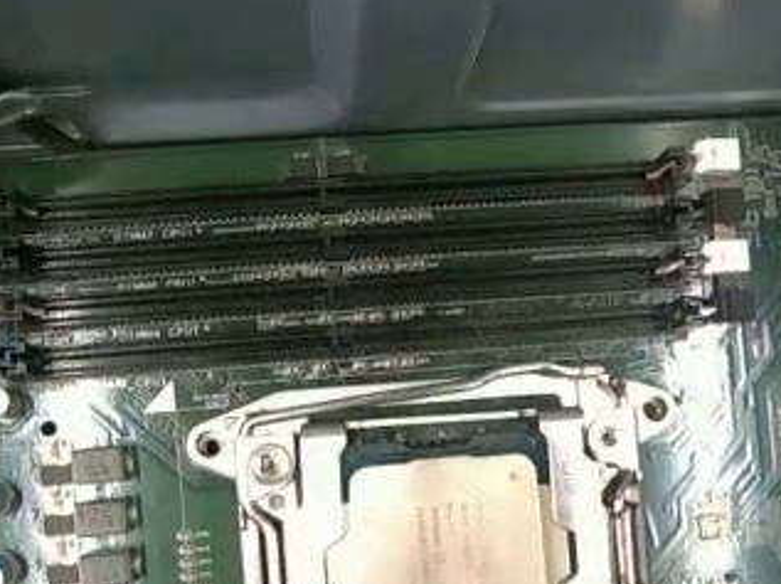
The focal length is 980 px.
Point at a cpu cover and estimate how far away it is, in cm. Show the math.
Pixel: (432, 405)
Edges: (242, 579), (644, 543)
Size in the image = sqrt((644 - 242)^2 + (579 - 543)^2) = 404 px
True size: about 8.3 cm
Depth = focal length * true size / size in the image = 980 * 8.3 / 404 = 20.1 cm
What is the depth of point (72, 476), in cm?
19.4
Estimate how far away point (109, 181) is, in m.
0.200
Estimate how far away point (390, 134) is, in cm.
20.6
